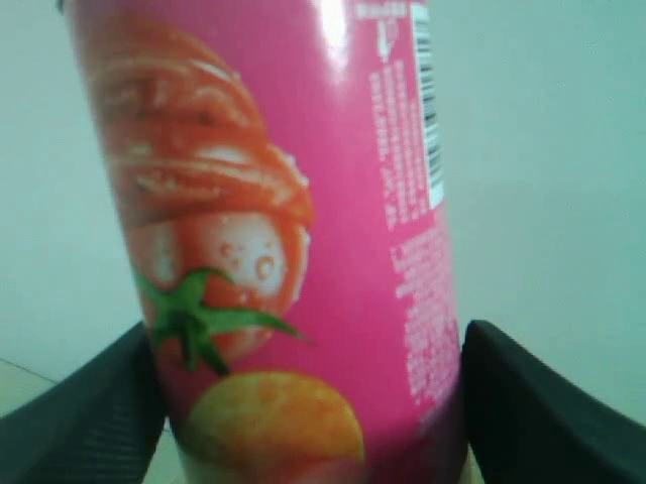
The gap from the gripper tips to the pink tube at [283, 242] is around 5.4cm.
